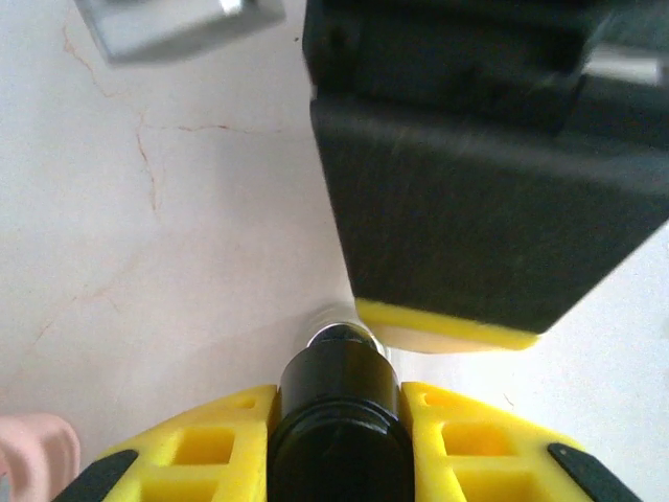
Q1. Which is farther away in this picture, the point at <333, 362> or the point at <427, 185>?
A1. point at <333, 362>

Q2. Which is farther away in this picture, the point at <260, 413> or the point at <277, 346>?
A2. point at <277, 346>

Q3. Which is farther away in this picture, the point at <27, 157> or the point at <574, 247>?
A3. point at <27, 157>

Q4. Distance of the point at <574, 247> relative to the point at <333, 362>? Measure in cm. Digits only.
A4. 4.9

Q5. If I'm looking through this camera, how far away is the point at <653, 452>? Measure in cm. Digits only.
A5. 15.8

